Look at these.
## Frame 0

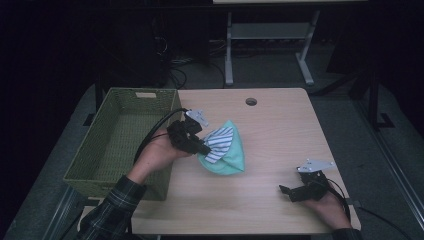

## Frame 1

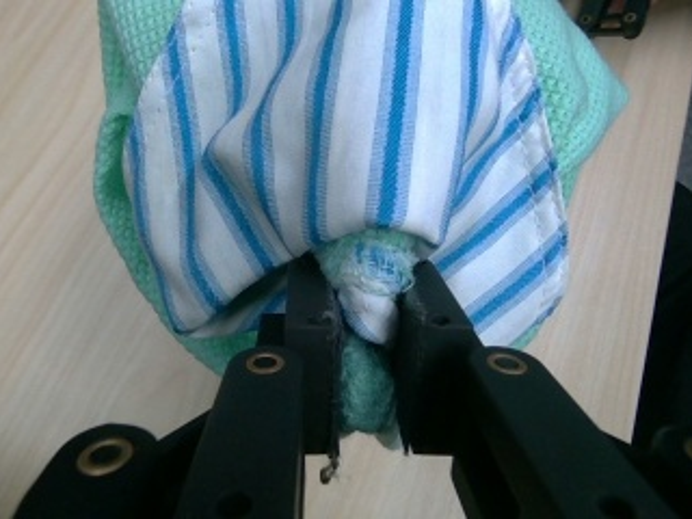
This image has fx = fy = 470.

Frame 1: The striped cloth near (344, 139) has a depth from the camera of 8 centimetres.
